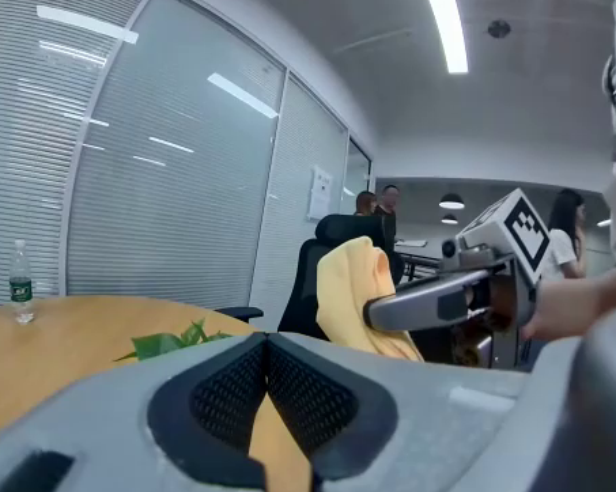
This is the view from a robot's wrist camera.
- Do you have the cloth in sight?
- yes
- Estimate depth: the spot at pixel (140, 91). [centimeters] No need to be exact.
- 60 cm
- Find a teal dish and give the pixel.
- not in this picture
